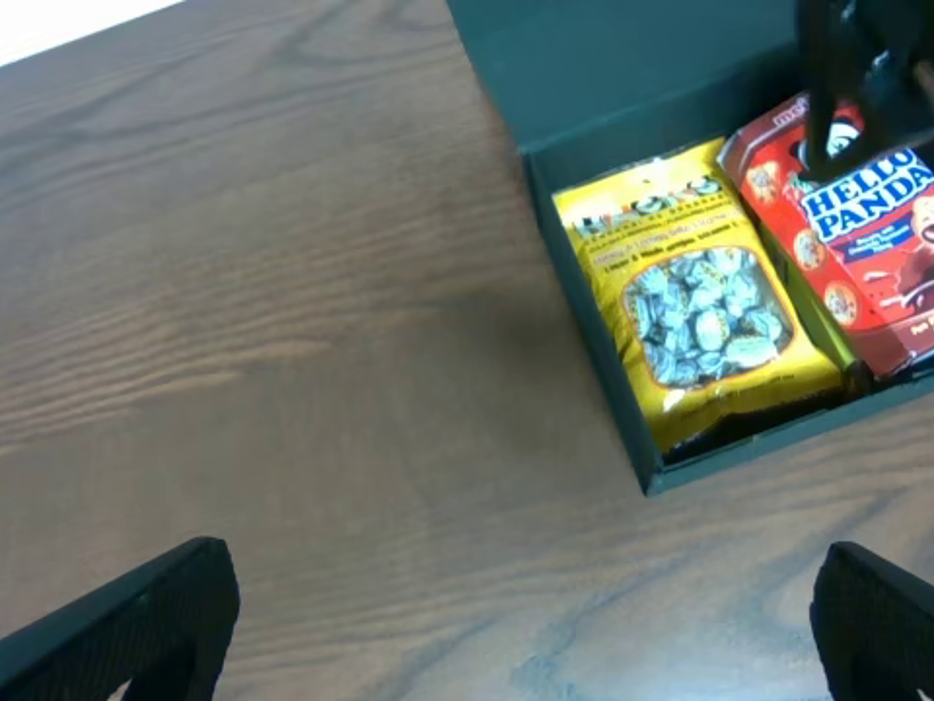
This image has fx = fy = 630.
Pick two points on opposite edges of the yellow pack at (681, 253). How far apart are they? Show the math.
Physical span ≈ 15.7 cm
Opposite edges: (644, 164), (749, 412)
Apparent span = √((749 − 644)² + (412 − 164)²) = 269 px
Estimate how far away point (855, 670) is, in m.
0.084
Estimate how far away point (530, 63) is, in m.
0.425
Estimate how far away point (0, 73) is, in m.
0.533
